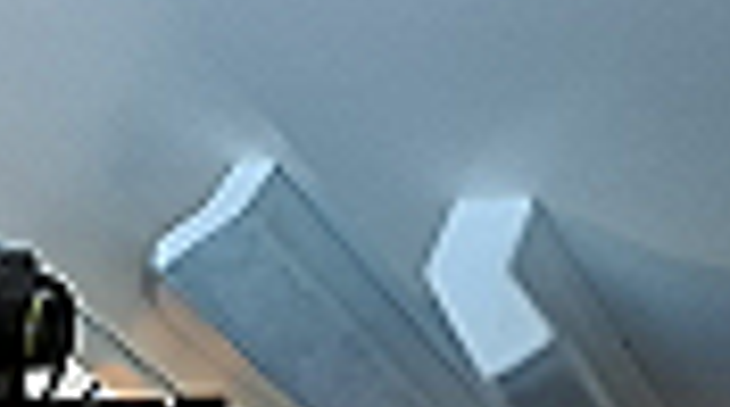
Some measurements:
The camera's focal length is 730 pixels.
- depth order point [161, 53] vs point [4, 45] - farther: point [4, 45]
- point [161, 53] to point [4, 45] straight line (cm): 5.9
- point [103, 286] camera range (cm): 32.0
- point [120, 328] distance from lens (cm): 37.4
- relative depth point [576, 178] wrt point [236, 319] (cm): -4.0
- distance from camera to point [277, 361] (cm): 15.8
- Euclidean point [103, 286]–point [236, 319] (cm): 19.1
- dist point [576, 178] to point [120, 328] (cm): 31.5
